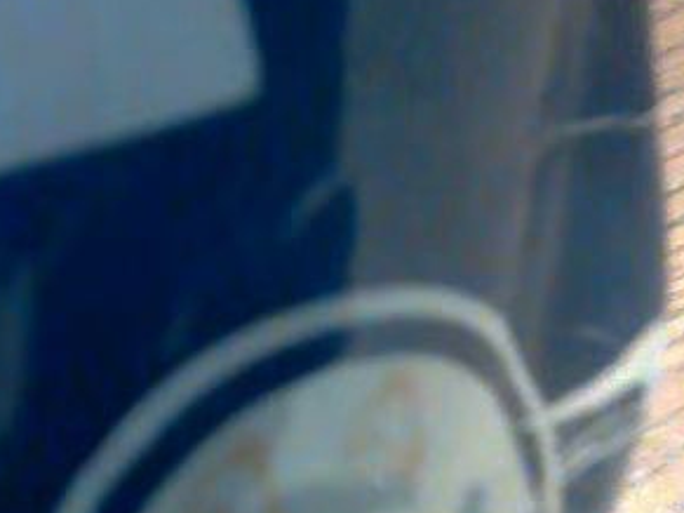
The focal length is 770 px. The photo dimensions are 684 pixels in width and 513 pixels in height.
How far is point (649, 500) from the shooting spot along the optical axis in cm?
14.2

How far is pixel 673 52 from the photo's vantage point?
0.114 metres

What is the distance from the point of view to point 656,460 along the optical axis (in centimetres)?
13.9

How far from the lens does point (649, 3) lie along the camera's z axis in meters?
0.111
